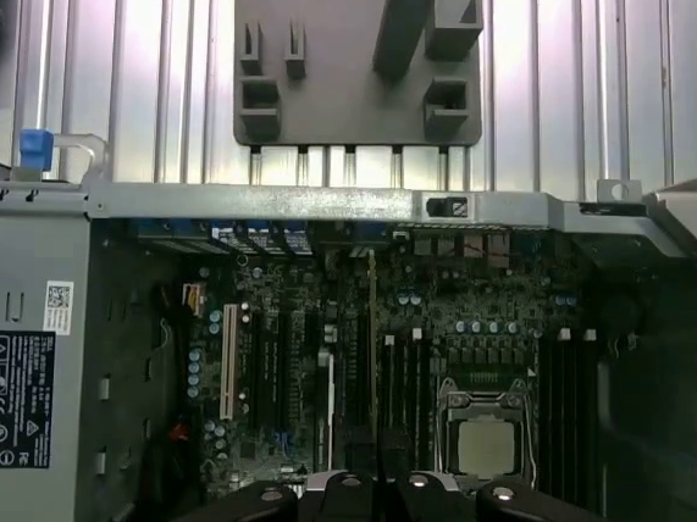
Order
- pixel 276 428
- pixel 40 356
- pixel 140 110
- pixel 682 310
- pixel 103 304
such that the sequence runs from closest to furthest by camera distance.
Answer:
pixel 40 356
pixel 103 304
pixel 682 310
pixel 276 428
pixel 140 110

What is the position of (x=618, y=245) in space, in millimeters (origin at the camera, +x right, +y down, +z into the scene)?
(162, -9, 289)

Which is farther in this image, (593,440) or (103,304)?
(593,440)

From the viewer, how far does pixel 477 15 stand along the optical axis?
0.373 meters

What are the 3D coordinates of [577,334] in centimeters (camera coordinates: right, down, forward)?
(17.8, 5.7, 37.3)

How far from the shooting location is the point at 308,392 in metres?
0.372

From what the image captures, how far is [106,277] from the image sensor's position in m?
0.250

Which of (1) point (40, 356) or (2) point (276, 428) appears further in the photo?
(2) point (276, 428)

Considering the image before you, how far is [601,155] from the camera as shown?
0.415 meters

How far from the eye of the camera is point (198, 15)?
41.3 centimetres

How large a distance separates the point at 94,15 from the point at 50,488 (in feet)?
1.237

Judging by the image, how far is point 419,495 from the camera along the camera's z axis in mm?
106

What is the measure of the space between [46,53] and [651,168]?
529 millimetres

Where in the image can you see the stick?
(372, 356)

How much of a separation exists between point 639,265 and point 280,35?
32.5 cm

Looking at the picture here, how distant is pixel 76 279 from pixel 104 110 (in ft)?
0.770

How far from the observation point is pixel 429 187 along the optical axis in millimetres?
407

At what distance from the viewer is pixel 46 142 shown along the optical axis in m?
0.239
